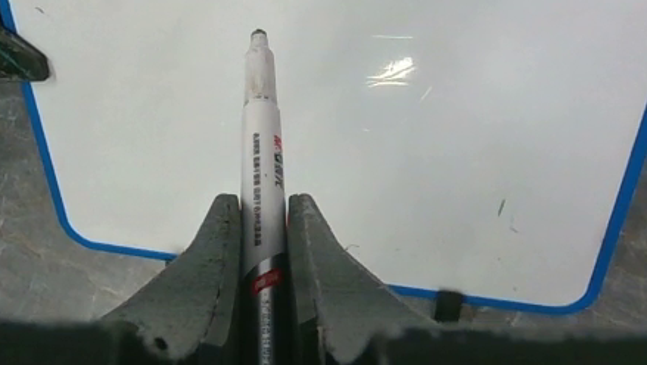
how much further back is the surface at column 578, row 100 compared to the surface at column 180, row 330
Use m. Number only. 0.185
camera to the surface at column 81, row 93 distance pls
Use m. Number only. 0.307
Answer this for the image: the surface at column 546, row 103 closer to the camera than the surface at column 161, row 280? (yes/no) No.
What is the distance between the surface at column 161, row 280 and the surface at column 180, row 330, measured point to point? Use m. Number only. 0.020
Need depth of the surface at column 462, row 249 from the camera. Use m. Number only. 0.318
